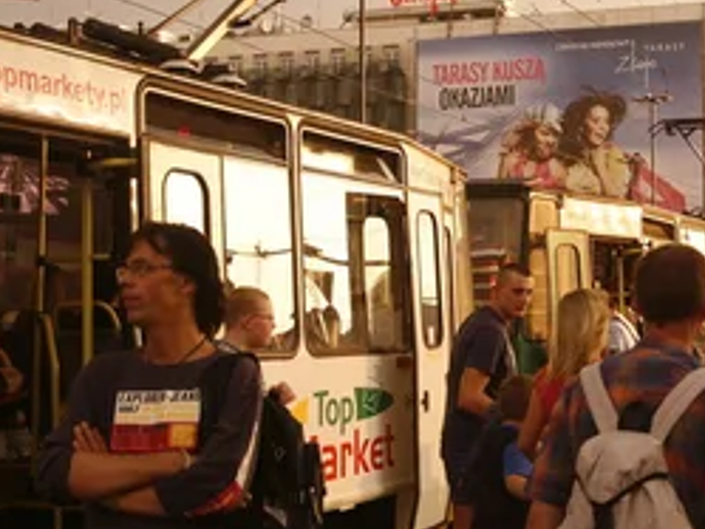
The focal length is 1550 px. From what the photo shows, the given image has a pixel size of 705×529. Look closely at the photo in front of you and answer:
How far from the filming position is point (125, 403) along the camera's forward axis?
3.87 metres

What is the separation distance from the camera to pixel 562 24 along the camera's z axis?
2781 inches

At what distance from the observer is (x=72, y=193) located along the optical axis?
852 cm

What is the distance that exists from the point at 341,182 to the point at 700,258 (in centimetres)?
579

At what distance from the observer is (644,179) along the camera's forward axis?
209 feet

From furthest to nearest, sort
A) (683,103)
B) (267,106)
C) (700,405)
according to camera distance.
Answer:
1. (683,103)
2. (267,106)
3. (700,405)

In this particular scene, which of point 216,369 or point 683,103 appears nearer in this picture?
point 216,369

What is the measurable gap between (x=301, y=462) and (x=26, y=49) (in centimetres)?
352

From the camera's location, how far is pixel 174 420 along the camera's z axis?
382cm

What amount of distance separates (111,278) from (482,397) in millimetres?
2202

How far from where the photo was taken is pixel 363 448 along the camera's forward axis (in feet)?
31.9

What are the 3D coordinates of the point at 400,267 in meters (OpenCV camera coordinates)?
(0.32, 0.02, 10.38)

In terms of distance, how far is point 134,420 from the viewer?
3.85 meters

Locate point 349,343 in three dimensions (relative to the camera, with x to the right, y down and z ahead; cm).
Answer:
(-1, 49, 964)

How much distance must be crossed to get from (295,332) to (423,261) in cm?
193

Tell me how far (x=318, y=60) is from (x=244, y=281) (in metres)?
68.5

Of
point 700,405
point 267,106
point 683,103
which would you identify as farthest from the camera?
point 683,103

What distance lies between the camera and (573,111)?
66.5m

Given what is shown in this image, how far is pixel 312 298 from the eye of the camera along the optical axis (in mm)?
9239

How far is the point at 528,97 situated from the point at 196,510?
213 feet

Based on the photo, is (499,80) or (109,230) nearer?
(109,230)

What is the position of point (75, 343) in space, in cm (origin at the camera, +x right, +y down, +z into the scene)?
(-142, 40, 824)

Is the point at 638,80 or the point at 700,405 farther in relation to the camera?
the point at 638,80
